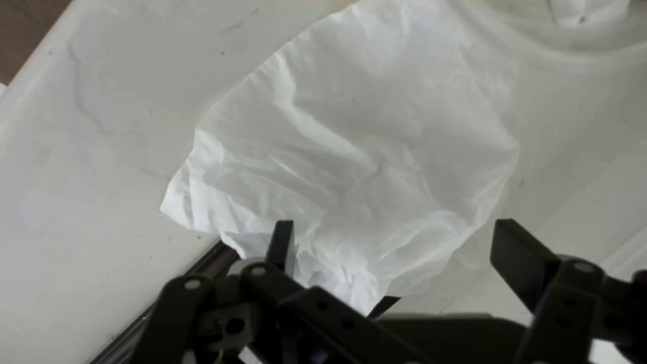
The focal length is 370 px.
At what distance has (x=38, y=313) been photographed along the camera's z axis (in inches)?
7.15

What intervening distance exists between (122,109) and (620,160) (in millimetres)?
301

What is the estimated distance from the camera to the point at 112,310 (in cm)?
19.2

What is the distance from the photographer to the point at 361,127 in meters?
0.177

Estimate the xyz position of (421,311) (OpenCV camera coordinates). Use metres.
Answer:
(0.067, 0.089, 0.261)

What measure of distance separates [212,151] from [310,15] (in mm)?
71

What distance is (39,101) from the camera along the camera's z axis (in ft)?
0.457

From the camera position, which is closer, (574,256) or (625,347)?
(625,347)

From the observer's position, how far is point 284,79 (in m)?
0.160

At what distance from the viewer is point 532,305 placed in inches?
5.12

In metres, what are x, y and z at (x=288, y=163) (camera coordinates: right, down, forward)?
(-0.017, -0.010, 0.173)

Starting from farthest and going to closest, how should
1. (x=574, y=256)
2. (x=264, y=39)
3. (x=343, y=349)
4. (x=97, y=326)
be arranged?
(x=574, y=256), (x=97, y=326), (x=264, y=39), (x=343, y=349)

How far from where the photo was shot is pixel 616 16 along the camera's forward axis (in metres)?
0.194

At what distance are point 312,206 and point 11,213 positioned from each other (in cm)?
12.7

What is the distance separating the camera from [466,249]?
0.815 ft

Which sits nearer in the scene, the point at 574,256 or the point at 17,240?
the point at 17,240

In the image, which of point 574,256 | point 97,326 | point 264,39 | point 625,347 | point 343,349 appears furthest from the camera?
point 574,256

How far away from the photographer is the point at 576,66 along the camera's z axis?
0.204 meters

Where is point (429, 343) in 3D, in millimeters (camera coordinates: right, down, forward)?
(24, 37, 86)

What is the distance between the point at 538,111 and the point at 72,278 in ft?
0.852

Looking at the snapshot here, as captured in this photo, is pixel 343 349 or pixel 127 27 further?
pixel 127 27

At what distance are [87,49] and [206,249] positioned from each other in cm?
10.3

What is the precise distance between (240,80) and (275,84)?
14mm
